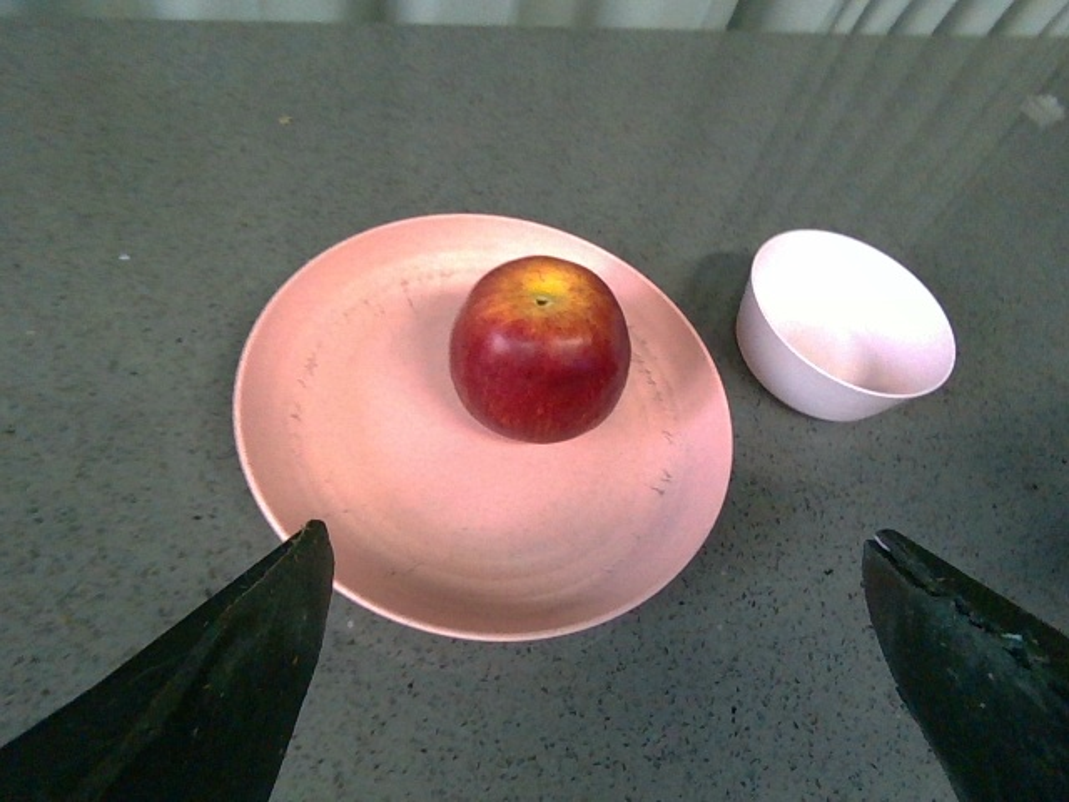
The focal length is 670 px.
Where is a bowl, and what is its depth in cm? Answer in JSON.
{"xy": [844, 335], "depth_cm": 40.4}
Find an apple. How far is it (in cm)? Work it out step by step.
Position in the image: (540, 341)
Edges: (540, 256), (540, 441)
Apparent size = 441 - 256 = 185 px
True size: about 7.9 cm
Depth = focal length * true size / apparent size = 670 * 7.9 / 185 = 28.6 cm
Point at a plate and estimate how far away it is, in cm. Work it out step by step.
Position in the image: (480, 535)
Edges: (236, 427), (730, 427)
Apparent size = 730 - 236 = 494 px
True size: about 21.6 cm
Depth = focal length * true size / apparent size = 670 * 21.6 / 494 = 29.3 cm
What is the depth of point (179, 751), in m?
0.07
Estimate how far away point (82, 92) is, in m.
0.40
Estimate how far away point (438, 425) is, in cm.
31.1
